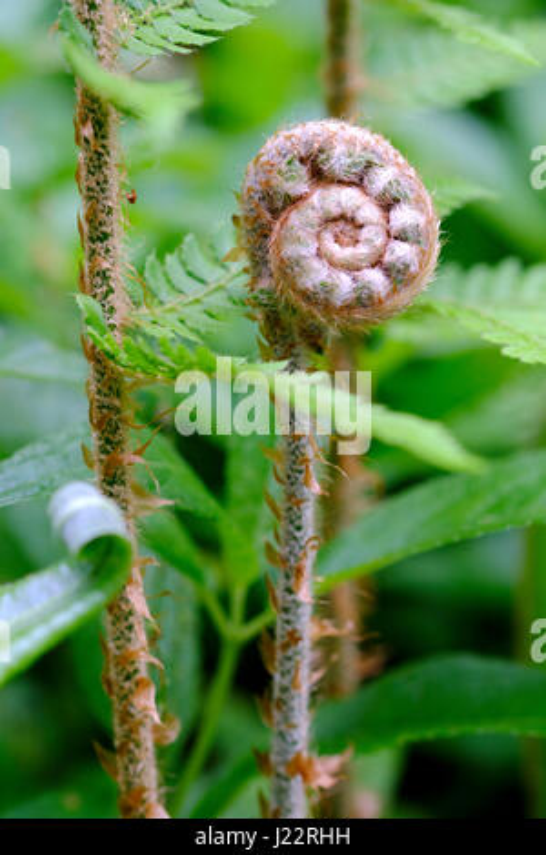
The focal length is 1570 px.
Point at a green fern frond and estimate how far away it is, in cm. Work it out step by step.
Location: (171, 311)
Edge pixels: (111, 359), (237, 261)
Size in the image = √((237 − 111)² + (359 − 261)²) = 160 px
Real size ≈ 2.8 cm
Distance = focal length × real size ÷ size in the image = 1570 × 2.8 ÷ 160 = 27.5 cm
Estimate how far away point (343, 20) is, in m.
0.368
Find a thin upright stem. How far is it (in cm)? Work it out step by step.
Location: (293, 630)
Edge pixels: (286, 815), (301, 361)
Size in the image = √((301 − 286)² + (815 − 361)²) = 454 px
Real size ≈ 8.1 cm
Distance = focal length × real size ÷ size in the image = 1570 × 8.1 ÷ 454 = 28.0 cm
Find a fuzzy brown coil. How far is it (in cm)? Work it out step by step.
Location: (337, 224)
Edge pixels: (272, 137), (399, 310)
Size in the image = √((399 − 272)² + (310 − 137)²) = 215 px
Real size ≈ 3.6 cm
Distance = focal length × real size ÷ size in the image = 1570 × 3.6 ÷ 215 = 26.3 cm
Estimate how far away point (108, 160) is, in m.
0.255
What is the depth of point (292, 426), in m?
0.269
